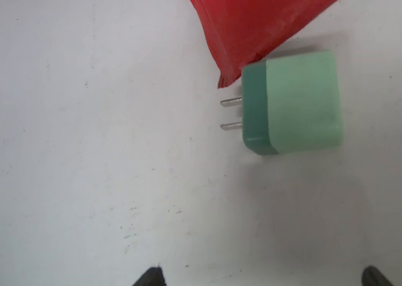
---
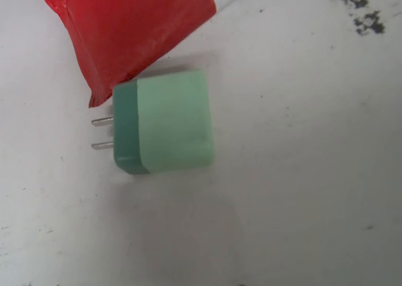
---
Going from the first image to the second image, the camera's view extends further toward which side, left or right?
right
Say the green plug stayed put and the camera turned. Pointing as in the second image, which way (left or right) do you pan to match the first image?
left
